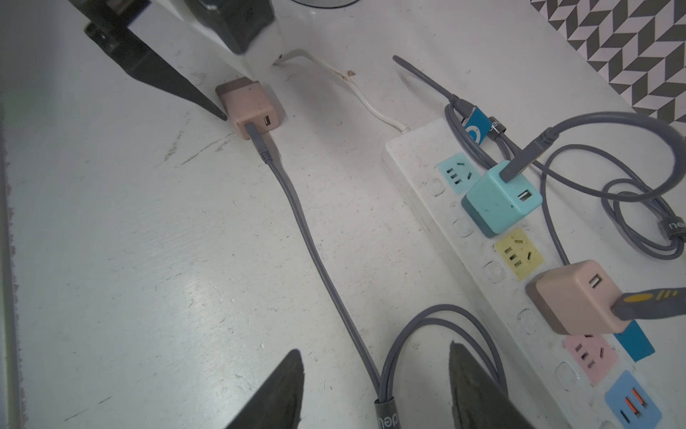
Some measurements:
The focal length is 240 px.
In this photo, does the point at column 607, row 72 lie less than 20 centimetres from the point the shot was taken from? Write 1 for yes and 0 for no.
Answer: 0
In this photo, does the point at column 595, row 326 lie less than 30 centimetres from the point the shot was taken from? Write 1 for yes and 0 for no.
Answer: 1
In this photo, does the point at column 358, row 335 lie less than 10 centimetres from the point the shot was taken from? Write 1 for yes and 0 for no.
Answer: 0
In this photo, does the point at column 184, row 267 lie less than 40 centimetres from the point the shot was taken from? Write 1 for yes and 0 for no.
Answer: 1
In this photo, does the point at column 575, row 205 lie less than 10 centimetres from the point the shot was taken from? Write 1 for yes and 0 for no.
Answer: 0
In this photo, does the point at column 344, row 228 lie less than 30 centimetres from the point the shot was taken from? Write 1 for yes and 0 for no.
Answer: 1
